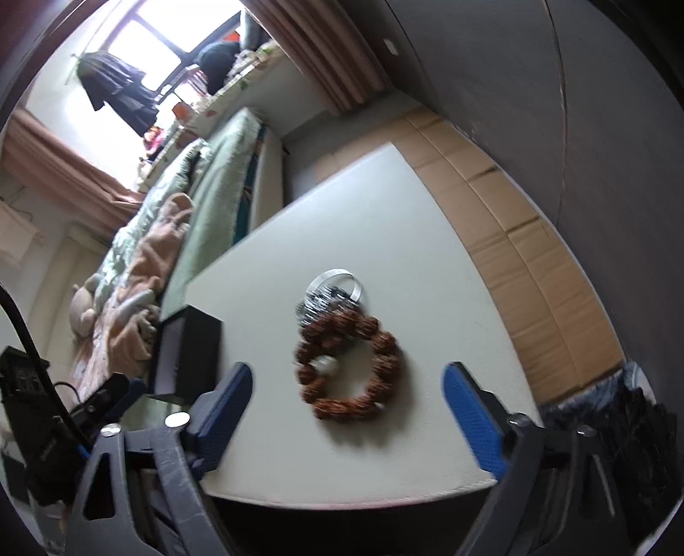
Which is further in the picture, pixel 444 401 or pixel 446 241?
pixel 446 241

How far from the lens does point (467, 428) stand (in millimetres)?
79

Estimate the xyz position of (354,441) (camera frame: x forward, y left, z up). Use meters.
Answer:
(0.172, -0.006, -0.108)

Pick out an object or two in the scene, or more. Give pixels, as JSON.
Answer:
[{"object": "brown bracelet", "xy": [385, 368]}]

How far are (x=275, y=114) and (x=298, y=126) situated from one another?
18.8 cm

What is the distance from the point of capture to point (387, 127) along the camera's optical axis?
111.6 centimetres

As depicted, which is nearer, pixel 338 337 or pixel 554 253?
pixel 338 337

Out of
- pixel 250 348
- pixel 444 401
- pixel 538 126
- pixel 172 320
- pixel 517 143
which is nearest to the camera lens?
pixel 444 401

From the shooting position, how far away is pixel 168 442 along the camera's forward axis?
5.5 cm

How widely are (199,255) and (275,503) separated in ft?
1.69

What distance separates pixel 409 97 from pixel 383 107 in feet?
0.55

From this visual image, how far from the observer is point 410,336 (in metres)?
0.19

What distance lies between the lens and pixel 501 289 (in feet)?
1.84

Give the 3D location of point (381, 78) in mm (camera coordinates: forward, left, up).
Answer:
(1214, -220, 1334)

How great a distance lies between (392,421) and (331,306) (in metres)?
0.10

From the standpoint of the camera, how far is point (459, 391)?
87mm

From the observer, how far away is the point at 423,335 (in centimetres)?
18.0

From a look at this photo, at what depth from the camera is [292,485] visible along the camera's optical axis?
0.578ft
